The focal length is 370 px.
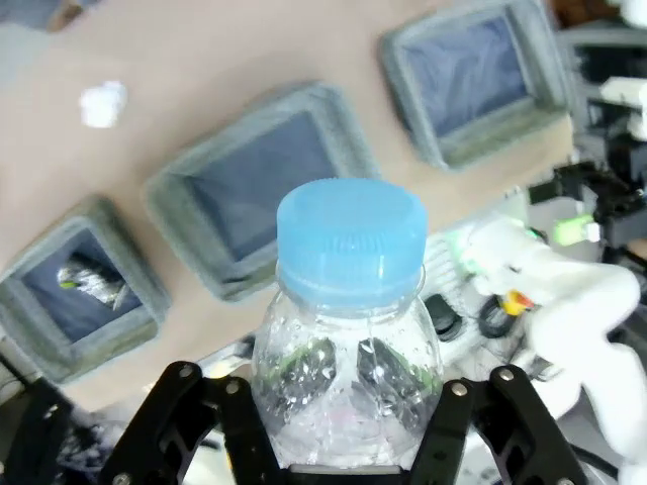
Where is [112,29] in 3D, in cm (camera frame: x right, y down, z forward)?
(-28.1, -30.4, 38.6)

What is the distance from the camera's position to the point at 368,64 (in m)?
0.52

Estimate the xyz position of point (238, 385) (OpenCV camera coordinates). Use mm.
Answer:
(-24, 41, 105)

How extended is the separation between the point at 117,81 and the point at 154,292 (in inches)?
12.32

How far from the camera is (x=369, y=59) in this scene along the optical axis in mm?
516

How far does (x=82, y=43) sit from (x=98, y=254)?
309 millimetres

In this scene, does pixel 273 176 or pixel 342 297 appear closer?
pixel 342 297

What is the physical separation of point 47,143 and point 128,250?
204mm

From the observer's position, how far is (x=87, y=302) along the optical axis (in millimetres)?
494

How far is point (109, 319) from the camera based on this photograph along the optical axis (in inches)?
20.34

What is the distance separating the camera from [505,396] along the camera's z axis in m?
0.09

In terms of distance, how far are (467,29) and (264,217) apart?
458mm

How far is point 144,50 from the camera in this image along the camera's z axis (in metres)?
0.41

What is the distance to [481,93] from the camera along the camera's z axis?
0.54m

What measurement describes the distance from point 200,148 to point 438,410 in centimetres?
46.1

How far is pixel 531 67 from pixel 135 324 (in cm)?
78.2

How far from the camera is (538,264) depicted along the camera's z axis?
621 millimetres

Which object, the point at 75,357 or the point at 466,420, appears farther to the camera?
the point at 75,357

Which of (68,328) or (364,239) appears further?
(68,328)

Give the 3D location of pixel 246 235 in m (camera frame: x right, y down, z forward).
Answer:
(-0.110, -0.023, 0.567)

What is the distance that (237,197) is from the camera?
539 millimetres
